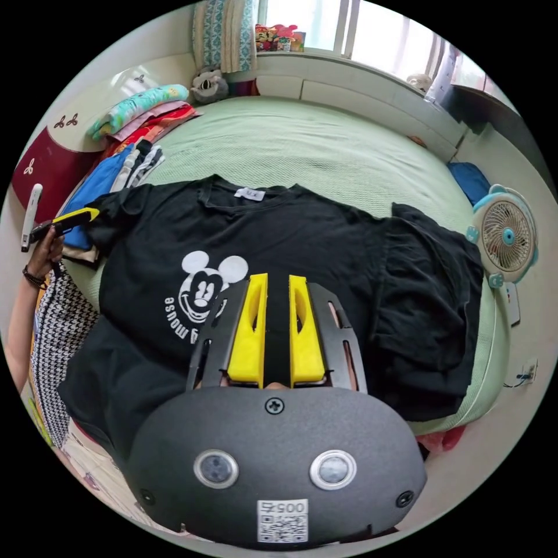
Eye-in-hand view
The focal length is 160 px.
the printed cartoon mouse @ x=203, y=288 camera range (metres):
0.220
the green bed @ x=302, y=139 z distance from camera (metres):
0.392
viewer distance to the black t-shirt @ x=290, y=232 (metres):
0.253
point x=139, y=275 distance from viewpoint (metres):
0.224
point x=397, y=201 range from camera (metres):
0.296
